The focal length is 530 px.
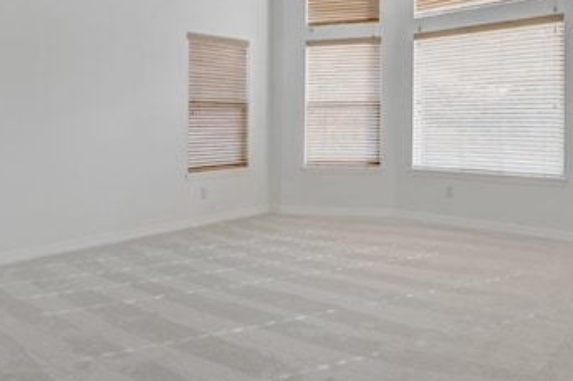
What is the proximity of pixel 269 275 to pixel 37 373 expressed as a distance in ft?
6.15

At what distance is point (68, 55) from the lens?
4628mm

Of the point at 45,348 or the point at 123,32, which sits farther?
the point at 123,32

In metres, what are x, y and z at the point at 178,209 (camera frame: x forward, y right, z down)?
(5.73, -1.17, 0.19)

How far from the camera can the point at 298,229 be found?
5.70 meters

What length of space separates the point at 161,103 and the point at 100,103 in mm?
707

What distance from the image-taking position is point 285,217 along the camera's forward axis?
6356mm

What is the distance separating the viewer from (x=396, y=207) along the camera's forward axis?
634 centimetres

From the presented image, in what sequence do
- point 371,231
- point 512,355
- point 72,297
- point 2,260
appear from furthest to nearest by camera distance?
1. point 371,231
2. point 2,260
3. point 72,297
4. point 512,355

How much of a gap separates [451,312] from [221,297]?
147 cm

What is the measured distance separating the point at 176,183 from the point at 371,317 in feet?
10.1

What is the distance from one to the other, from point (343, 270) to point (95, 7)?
3284mm

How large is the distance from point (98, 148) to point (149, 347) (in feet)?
8.79

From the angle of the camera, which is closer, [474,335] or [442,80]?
[474,335]

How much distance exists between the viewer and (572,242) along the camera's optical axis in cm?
507

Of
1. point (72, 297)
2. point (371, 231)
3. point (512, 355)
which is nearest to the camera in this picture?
point (512, 355)

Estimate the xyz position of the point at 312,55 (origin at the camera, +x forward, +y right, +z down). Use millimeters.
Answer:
(6433, 319, -1691)

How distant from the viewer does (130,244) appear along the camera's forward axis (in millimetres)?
5045

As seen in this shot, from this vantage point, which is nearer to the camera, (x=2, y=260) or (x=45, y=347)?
(x=45, y=347)

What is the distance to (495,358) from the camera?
2702 millimetres

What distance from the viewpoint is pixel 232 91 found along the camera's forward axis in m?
6.24

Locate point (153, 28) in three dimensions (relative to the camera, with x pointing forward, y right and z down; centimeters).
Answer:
(530, -138, -168)

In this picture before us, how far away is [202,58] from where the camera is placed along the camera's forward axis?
5.86 m
